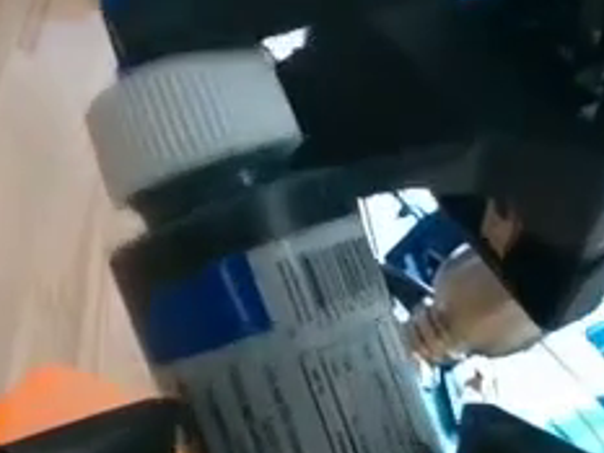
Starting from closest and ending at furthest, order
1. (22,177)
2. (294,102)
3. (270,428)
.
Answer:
(270,428), (294,102), (22,177)

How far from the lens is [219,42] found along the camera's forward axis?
10.8 centimetres

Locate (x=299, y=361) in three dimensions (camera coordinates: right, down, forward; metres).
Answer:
(0.000, 0.016, 0.098)

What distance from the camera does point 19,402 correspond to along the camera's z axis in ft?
0.956

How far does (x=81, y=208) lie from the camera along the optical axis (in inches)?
15.86

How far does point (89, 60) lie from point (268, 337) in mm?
444

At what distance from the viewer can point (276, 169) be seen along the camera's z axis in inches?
4.19

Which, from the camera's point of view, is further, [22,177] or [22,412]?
[22,177]

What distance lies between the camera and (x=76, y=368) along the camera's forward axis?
1.079ft

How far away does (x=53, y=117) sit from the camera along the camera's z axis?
434mm

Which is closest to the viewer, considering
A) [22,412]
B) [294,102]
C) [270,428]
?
[270,428]

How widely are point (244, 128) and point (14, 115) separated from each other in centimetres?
33.1

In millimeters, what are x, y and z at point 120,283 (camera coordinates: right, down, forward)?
(-23, 7, 106)

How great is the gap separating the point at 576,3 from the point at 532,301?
0.069 metres

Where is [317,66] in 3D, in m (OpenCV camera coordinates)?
(0.002, -0.024, 0.132)

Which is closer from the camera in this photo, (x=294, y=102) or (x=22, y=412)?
(x=294, y=102)

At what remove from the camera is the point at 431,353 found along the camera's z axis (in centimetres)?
41.7

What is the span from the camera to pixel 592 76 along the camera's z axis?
144 mm

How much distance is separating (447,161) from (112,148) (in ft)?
0.193

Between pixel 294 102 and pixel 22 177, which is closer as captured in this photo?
pixel 294 102

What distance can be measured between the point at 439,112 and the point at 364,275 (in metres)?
0.040

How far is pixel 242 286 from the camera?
98 millimetres
